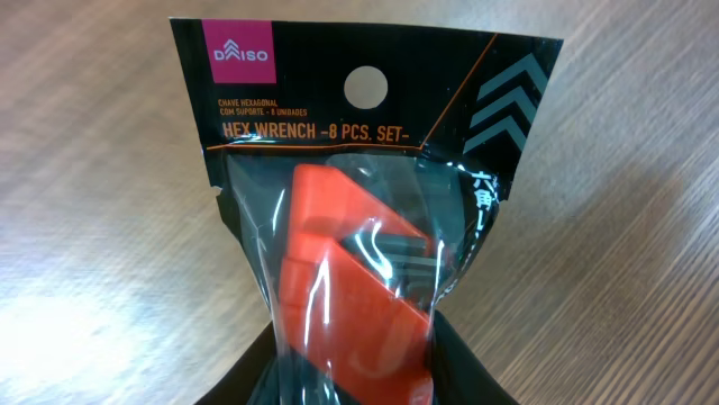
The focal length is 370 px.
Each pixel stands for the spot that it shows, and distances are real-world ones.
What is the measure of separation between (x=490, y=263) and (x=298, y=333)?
0.11 meters

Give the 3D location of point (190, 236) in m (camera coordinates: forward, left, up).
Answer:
(0.133, 0.062, -0.012)

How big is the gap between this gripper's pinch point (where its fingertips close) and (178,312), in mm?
76

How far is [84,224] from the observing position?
12.5cm

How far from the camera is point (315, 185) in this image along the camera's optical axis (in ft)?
0.28

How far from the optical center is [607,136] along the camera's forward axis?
0.587ft

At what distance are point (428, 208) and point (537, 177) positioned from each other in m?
0.11

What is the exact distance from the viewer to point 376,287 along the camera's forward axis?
0.08 m

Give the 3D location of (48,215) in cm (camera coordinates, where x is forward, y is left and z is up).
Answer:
(12.2, 10.6, -0.4)

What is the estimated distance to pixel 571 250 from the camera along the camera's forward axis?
6.91 inches

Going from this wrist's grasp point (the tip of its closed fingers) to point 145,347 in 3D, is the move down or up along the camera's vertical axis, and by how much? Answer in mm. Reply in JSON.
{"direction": "down", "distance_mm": 18}

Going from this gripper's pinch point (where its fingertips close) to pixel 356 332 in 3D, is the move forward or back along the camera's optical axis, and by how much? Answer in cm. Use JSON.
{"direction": "back", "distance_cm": 1.9}

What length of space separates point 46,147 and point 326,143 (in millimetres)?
104

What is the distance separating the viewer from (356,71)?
7.7 centimetres

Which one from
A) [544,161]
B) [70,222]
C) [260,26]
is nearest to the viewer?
[260,26]

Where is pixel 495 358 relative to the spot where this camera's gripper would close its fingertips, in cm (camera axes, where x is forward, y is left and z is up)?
(7.1, -6.3, -3.8)

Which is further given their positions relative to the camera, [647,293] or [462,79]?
[647,293]

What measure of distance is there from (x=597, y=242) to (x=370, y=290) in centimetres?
15.3

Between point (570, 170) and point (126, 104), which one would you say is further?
point (570, 170)

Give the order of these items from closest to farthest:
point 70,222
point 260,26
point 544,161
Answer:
point 260,26 → point 70,222 → point 544,161

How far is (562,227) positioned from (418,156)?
122 mm

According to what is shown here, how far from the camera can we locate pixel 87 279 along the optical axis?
0.12 metres

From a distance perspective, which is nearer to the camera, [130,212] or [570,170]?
[130,212]

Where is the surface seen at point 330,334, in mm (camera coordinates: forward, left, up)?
(77, 6, -28)

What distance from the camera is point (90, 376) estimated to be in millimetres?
126

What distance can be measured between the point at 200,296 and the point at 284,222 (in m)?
0.07

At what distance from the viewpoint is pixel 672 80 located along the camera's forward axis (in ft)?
0.62
